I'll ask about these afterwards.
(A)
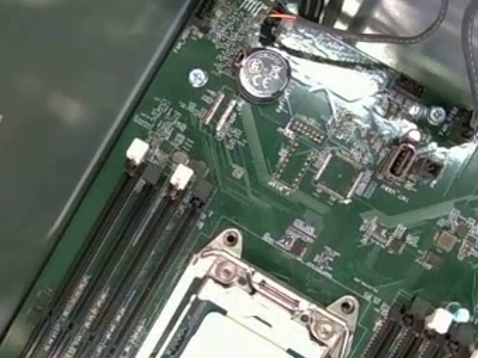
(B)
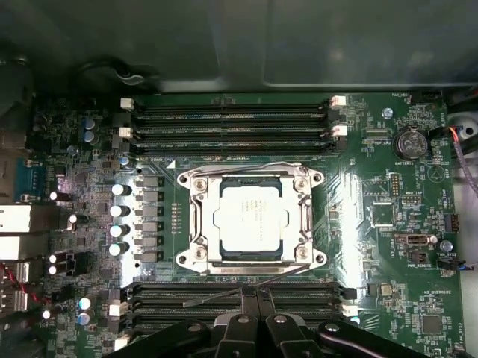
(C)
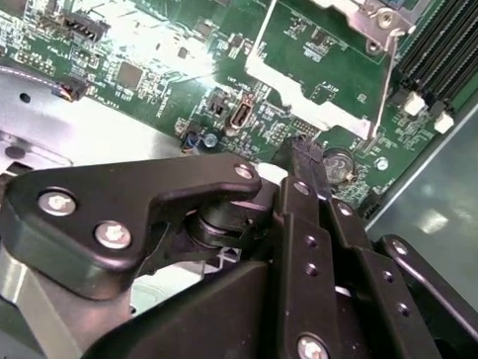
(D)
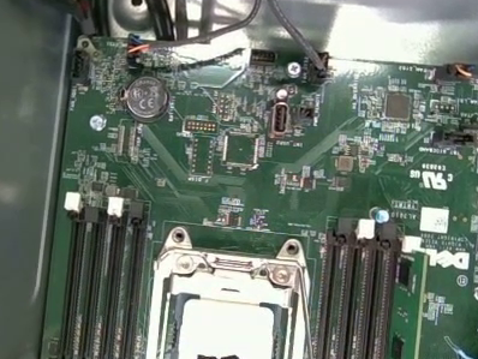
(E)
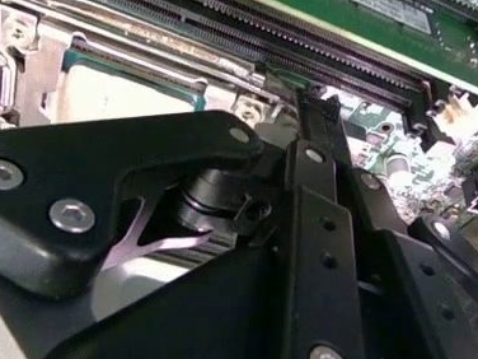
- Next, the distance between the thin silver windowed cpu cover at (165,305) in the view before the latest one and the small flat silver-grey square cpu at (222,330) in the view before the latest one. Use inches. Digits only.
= 1.2
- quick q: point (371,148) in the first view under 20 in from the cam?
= Yes
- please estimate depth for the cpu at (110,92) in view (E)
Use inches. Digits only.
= 6.0
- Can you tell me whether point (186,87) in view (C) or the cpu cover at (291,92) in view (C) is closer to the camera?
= cpu cover at (291,92) in view (C)
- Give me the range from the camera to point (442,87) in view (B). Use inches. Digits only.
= 8.2
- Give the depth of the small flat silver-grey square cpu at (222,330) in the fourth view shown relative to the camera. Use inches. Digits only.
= 8.8
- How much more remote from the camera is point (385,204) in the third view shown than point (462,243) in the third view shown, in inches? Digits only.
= 2.5
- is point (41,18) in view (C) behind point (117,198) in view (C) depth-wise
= Yes
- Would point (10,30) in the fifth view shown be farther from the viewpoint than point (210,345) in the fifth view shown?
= Yes
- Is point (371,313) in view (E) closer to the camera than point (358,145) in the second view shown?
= Yes
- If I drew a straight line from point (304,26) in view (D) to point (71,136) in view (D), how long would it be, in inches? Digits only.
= 5.3
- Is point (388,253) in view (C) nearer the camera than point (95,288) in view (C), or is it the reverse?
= point (95,288) in view (C)
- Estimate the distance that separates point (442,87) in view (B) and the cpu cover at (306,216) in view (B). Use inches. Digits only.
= 5.3
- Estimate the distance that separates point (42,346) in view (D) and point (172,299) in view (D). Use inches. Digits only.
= 2.8
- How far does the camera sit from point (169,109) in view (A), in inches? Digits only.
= 9.4
